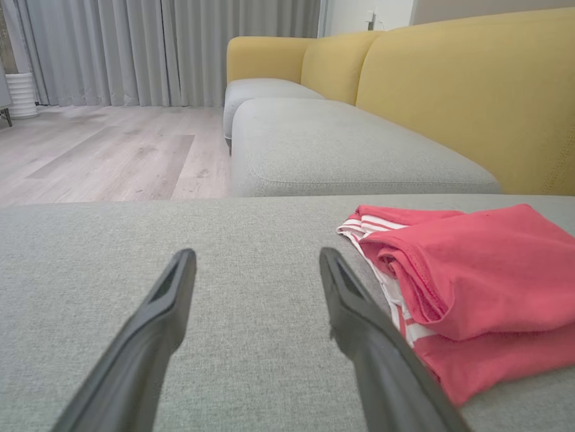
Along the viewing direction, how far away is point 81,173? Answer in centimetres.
145.1 centimetres
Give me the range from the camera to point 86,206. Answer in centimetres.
37.5 centimetres
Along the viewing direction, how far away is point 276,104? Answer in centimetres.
122.7 centimetres
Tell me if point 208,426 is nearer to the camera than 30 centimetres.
Yes
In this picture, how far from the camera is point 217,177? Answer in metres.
1.503 metres
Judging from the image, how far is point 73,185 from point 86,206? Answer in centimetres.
118.2 centimetres
